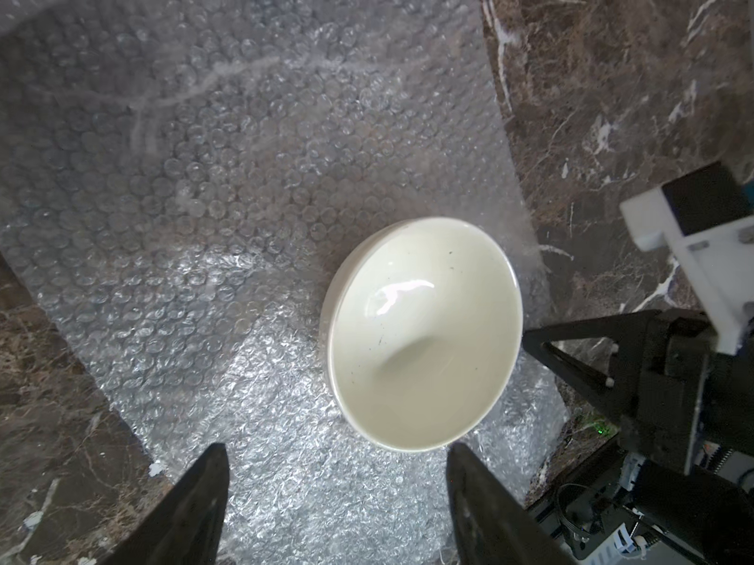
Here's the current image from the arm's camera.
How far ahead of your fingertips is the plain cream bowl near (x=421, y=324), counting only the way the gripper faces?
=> 11.3 centimeters from the fingertips.
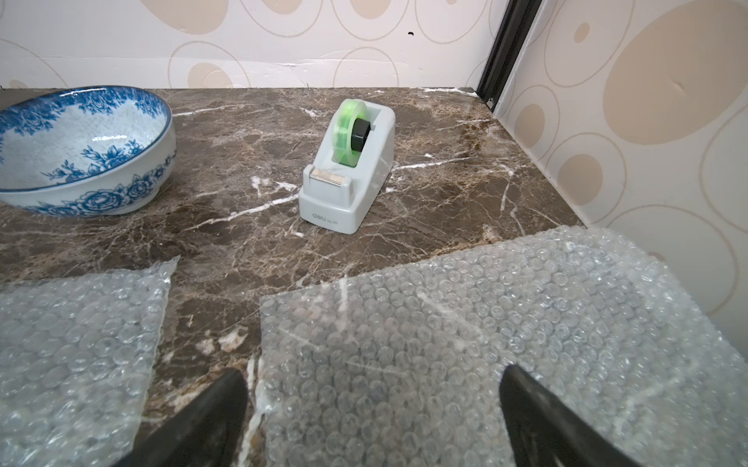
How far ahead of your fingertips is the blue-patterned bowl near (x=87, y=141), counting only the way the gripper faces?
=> 16.3 centimeters from the fingertips.
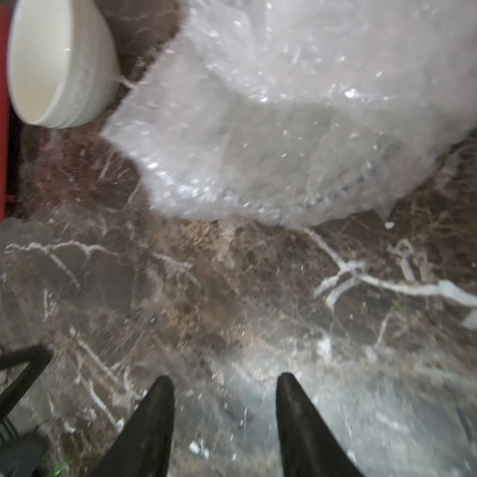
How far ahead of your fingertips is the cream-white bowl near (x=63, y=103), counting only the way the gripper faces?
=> 17.3 centimeters from the fingertips.
